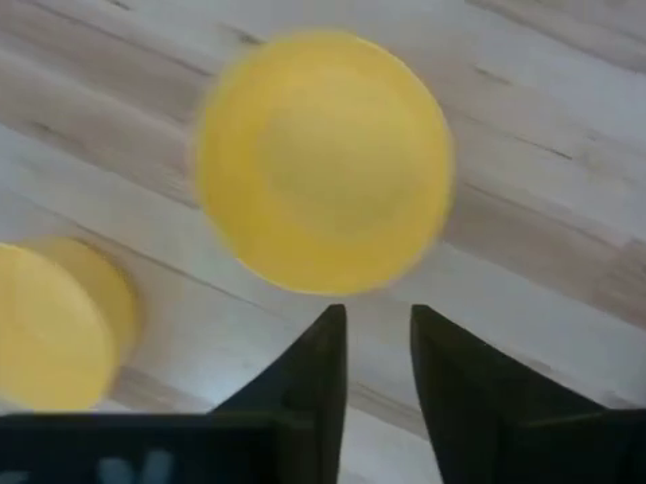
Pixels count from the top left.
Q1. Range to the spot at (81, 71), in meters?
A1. Looks like 0.261 m.

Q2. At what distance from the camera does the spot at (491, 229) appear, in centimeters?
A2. It's 23.4 cm away.

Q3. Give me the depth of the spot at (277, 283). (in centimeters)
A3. 21.8 cm, roughly.

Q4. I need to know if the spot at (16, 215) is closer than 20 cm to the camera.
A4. No.

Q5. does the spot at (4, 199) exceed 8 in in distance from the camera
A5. Yes.

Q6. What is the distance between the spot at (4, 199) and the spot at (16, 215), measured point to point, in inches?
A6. About 0.5 in, straight-line.

